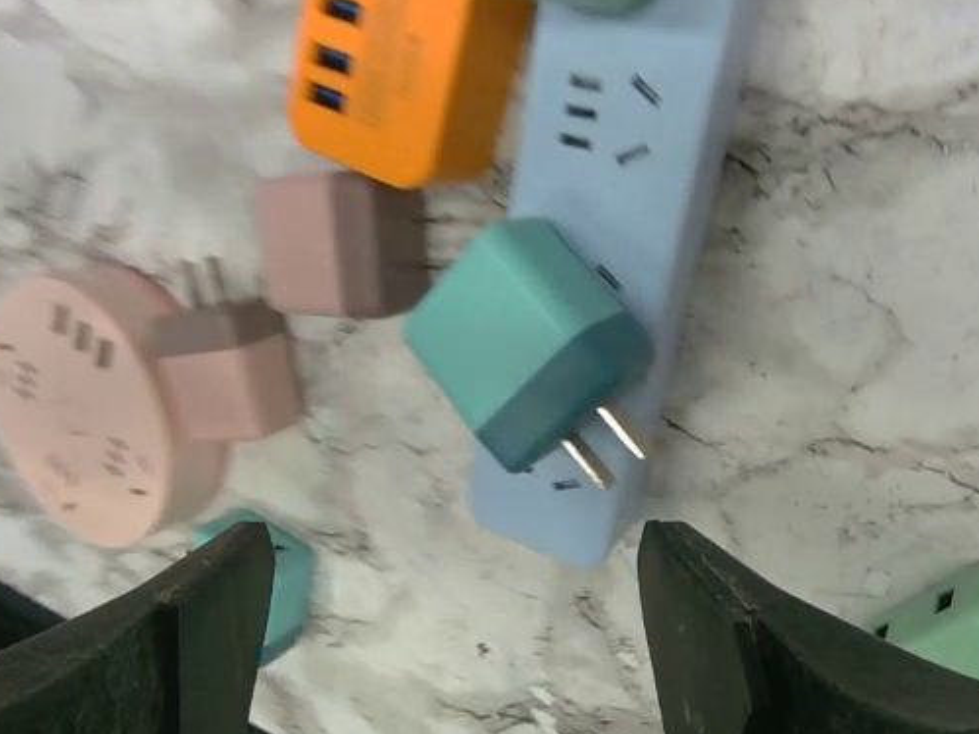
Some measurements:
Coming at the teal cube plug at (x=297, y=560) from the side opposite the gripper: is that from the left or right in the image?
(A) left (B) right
(A) left

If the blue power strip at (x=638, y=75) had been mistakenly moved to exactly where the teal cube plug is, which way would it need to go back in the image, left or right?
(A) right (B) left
(A) right

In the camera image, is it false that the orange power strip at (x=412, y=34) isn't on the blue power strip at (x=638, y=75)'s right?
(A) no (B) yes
(A) no

